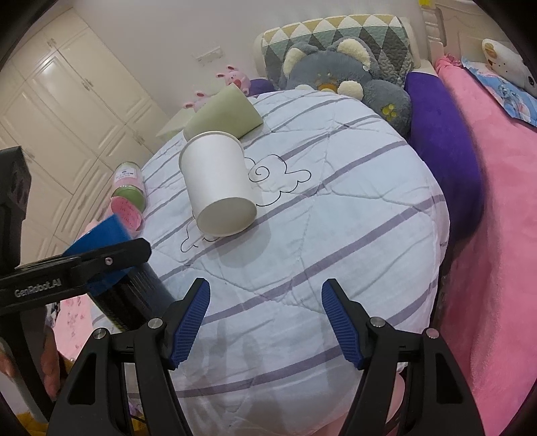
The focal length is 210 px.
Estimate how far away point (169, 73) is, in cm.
120.1
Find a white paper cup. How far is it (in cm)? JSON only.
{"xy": [211, 159], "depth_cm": 17.1}
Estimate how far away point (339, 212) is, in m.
0.16
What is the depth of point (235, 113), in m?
0.24
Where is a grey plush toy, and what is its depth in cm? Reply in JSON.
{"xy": [345, 68], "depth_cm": 52.2}
